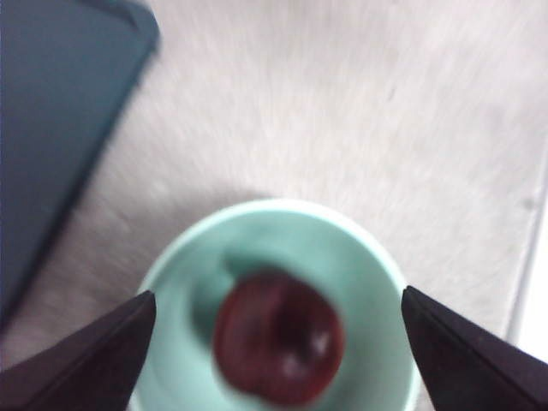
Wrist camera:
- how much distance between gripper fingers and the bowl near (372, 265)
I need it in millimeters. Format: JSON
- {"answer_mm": 64}
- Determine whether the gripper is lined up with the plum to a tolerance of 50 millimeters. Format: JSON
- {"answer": true}
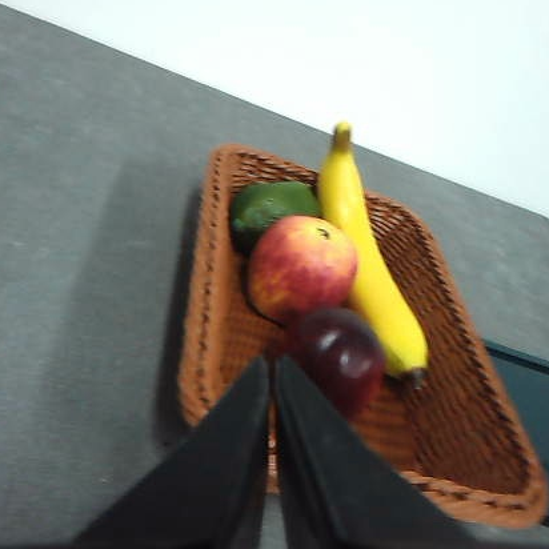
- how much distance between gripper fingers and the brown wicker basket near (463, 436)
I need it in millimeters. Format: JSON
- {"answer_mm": 268}
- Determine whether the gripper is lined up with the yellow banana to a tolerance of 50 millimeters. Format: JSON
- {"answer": false}
